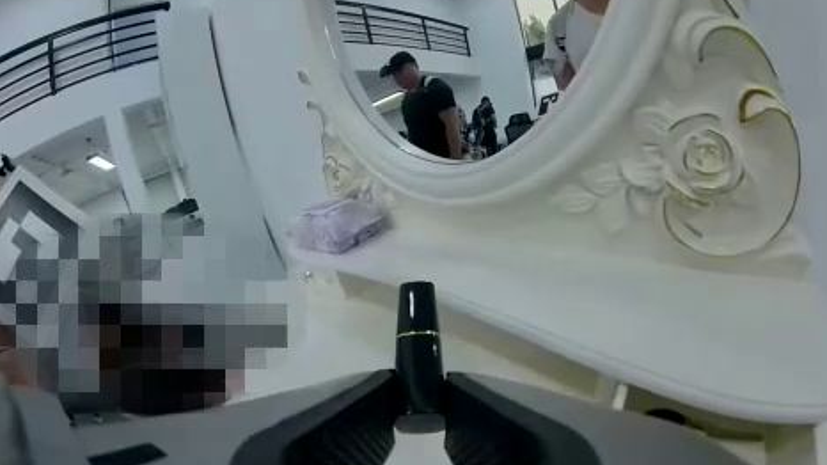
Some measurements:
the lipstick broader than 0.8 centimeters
Yes.
